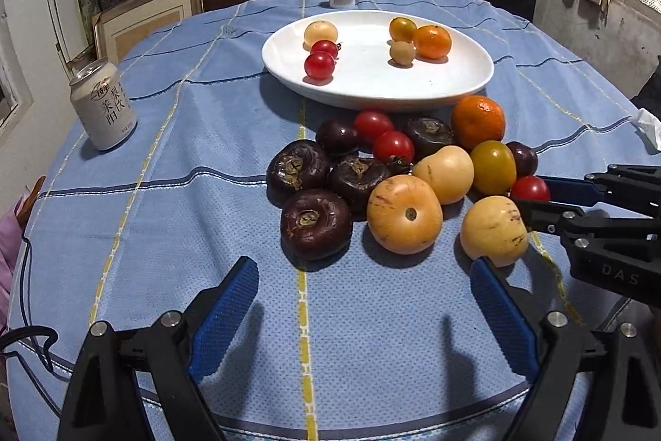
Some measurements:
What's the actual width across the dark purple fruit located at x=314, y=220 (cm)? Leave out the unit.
4.0
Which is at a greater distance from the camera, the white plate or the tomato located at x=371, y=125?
white plate
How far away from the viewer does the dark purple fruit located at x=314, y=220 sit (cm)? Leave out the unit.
15.5
